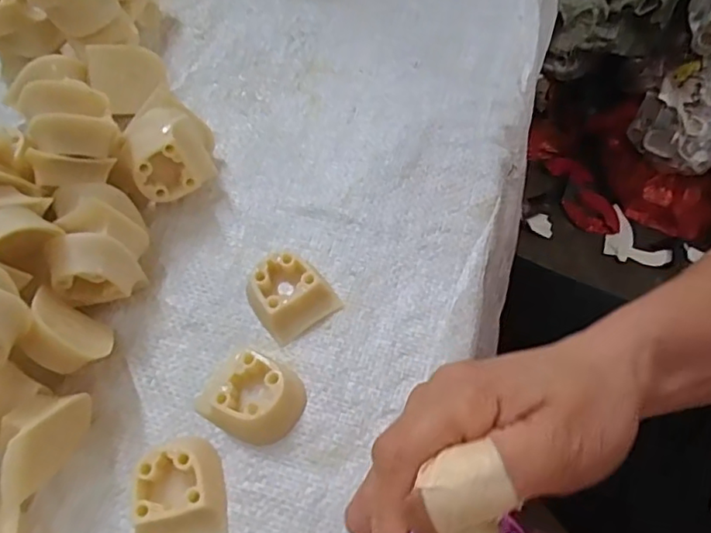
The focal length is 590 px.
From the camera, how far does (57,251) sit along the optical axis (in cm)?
28.0

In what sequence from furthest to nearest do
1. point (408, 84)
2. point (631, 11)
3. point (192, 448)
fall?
1. point (631, 11)
2. point (408, 84)
3. point (192, 448)

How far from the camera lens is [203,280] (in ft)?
1.037

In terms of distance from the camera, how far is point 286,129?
0.368 metres

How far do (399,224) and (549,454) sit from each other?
176mm

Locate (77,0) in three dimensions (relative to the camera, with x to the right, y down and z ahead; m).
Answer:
(-0.161, -0.155, 0.348)

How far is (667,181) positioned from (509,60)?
0.863 m

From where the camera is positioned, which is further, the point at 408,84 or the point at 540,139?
the point at 540,139

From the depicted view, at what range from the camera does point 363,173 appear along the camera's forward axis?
34.3 cm

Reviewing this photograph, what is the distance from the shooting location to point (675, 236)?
3.703ft

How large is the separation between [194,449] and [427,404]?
12.7 cm

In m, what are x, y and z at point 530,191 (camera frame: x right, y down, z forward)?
(0.360, -0.154, 1.191)

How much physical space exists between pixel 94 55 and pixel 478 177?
0.785 ft

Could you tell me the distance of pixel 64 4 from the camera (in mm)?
347

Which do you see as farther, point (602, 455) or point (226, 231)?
point (226, 231)

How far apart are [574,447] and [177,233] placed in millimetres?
238

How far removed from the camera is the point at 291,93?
38.2cm

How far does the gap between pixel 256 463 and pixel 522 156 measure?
0.239 meters

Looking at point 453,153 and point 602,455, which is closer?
point 602,455

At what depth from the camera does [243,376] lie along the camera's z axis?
0.274 meters

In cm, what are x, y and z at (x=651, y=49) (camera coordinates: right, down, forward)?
(57.7, -42.2, 112.2)

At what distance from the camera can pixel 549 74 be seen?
120.1 cm

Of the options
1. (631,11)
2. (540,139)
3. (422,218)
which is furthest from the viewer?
(540,139)
